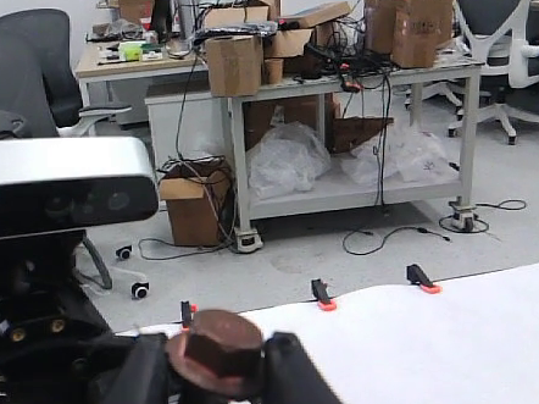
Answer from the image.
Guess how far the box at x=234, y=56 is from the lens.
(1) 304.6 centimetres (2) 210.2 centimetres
2
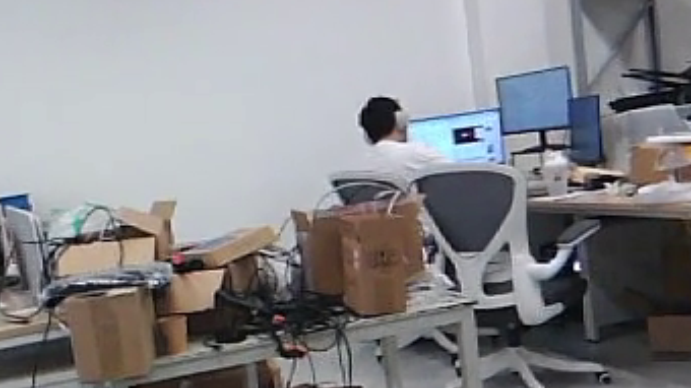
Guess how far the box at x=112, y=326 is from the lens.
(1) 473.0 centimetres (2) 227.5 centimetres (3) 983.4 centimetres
2
